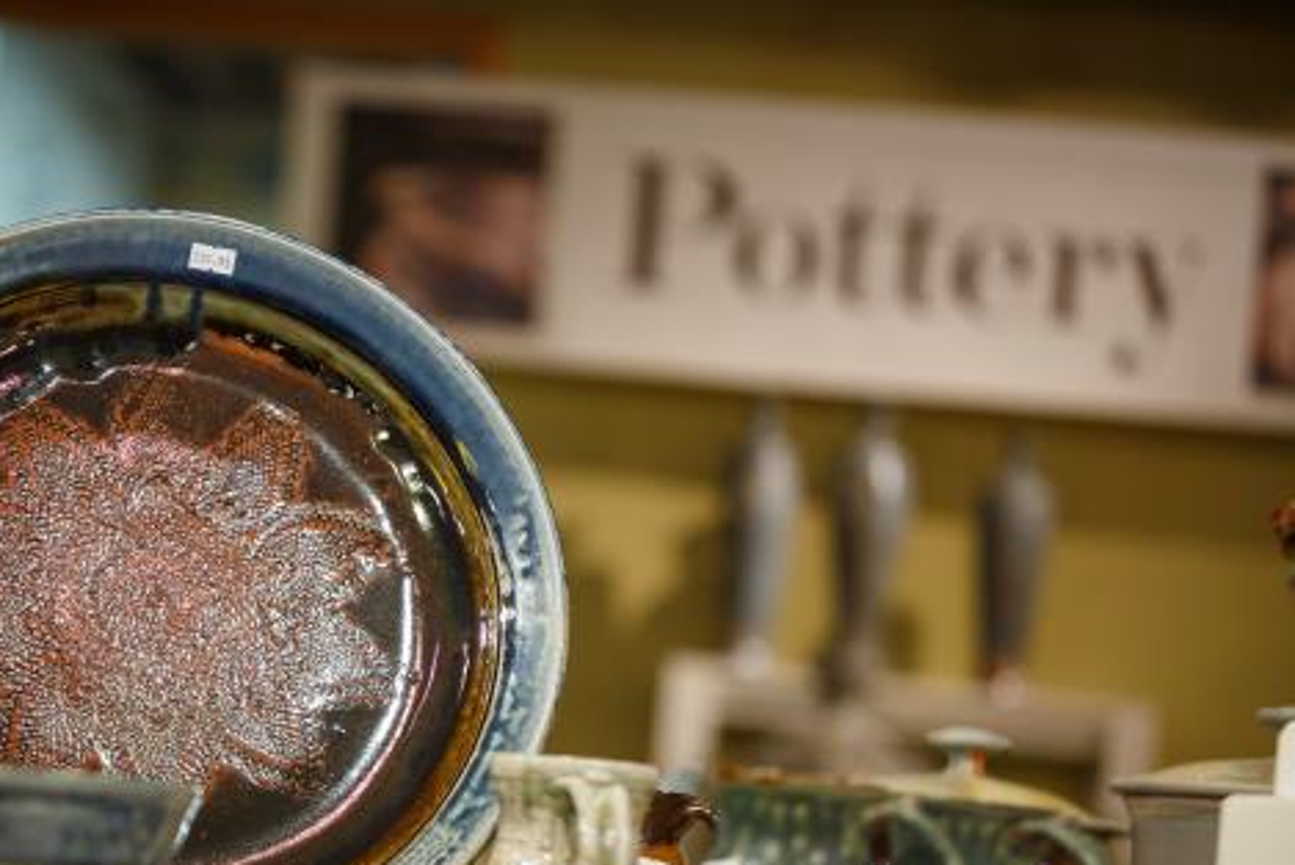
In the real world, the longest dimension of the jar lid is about nine centimetres.
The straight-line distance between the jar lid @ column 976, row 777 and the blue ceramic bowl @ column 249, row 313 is thirty-six centimetres.
